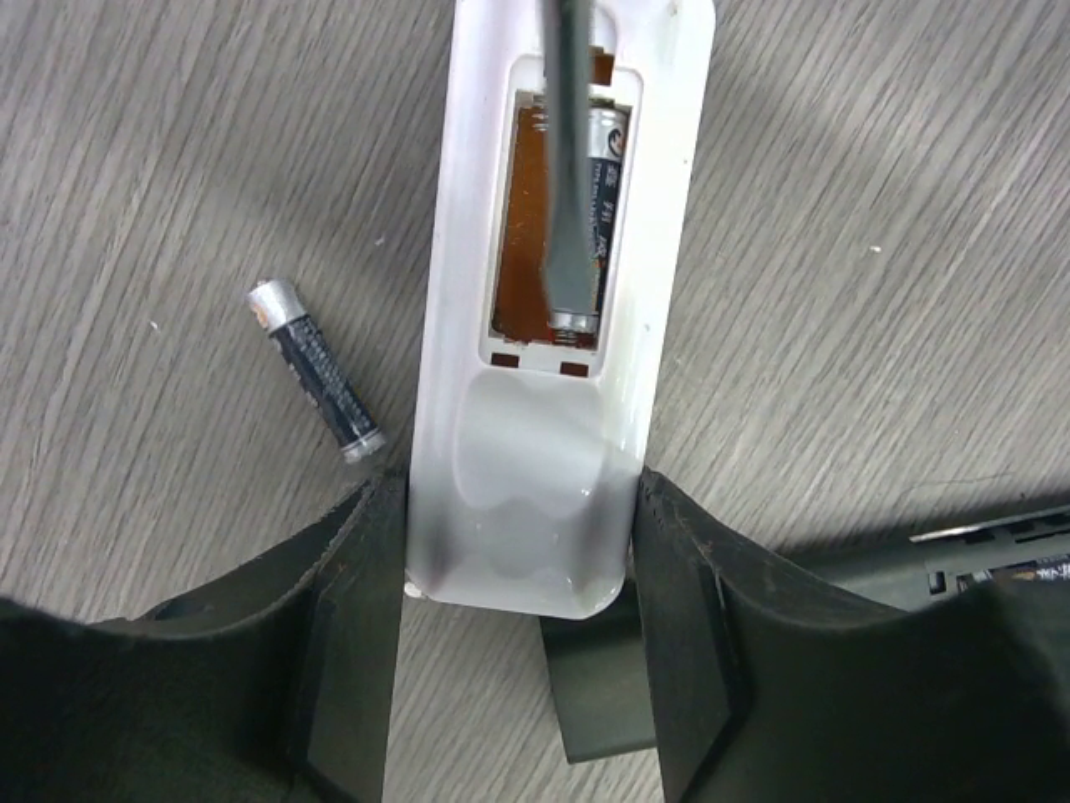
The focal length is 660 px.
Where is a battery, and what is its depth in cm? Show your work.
Position in the image: (276, 305)
Endpoints: (263, 283), (369, 453)
Apparent span = sqrt((369 - 263)^2 + (453 - 283)^2) = 200 px
True span ≈ 4.4 cm
Distance = focal length * true span / apparent span = 660 * 4.4 / 200 = 14.5 cm
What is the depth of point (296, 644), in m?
0.073
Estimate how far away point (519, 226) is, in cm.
12.5
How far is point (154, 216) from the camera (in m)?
0.139
